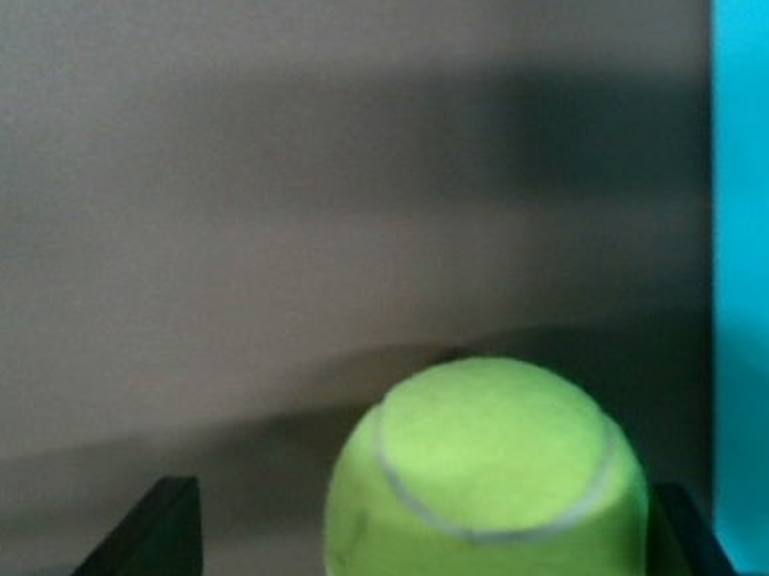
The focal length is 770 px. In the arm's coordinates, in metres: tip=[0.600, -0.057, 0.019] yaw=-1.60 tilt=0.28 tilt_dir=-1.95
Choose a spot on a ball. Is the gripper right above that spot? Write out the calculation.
Ball: at (484, 517)
Spot straight below the gripper: (429, 500)
Offset right in the image ≈ 0.004 m
Offset up in the image ≈ 0.014 m (measured parallel to the ground, though from here the point appears below the landing spot)
Image right, in the arm's axes = (cos(yaw), sin(yaw)) = (cos(-1.60), sin(-1.60)) = (-0.029, -1.000)
Image up, in the arm's axes = (-sin(yaw), cos(yaw)) = (1.000, -0.029)
Move = offset right × image right + offset up × image up = 0.004 × (-0.029, -1.000) + 0.014 × (1.000, -0.029) = (0.014, -0.004) m
Goal = tip + move = (0.600, -0.057) + (0.014, -0.004) = (0.614, -0.061) m
Length of the move = √(0.014² + (-0.004)²) = 0.015 m
Lined up (within 0.02 m)? 0.015 < 0.02, so yes
